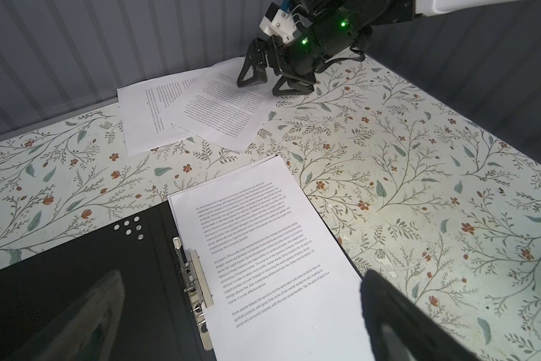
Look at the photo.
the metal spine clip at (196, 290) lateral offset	Left 0.056 meters.
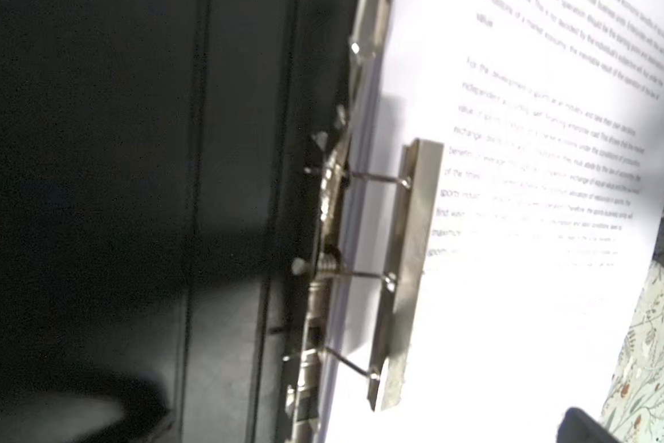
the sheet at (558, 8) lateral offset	Right 0.071 meters.
